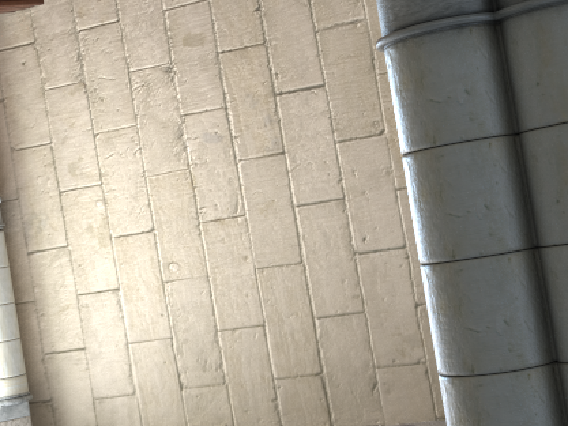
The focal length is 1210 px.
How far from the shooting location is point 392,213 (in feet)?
23.2

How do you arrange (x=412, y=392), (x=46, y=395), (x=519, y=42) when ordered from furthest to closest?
(x=46, y=395) > (x=412, y=392) > (x=519, y=42)

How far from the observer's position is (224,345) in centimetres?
743

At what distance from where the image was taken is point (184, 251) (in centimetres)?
750

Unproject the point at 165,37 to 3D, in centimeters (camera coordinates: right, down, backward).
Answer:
(-74, -110, -750)

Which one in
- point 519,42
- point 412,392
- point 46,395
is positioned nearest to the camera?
point 519,42

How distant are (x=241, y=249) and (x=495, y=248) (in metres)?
5.02

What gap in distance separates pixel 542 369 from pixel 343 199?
476cm

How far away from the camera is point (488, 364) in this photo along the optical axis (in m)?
2.42

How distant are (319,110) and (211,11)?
0.93m

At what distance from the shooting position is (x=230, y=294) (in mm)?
7410

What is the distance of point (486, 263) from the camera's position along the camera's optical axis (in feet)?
7.91

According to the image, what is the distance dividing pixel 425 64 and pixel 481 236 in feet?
1.19

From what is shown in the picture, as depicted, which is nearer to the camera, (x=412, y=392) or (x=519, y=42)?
(x=519, y=42)

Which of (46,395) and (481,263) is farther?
(46,395)

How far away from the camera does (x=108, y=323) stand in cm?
768

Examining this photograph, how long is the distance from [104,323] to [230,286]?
91 centimetres

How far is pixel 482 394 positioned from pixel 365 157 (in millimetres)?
4744

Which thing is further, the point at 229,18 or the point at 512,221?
the point at 229,18

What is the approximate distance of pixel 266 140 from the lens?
288 inches

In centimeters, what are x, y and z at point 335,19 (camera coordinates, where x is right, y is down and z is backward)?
(30, -114, -715)

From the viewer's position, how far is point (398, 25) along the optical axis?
2.47 meters

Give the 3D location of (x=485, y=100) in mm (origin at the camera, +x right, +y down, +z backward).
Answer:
(400, -225, -2426)
